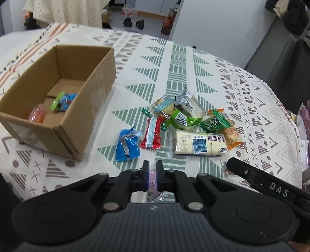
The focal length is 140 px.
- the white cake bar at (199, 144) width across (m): 0.04
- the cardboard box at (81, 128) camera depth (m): 0.18
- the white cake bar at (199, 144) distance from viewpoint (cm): 24
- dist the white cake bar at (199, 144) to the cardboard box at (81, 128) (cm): 19
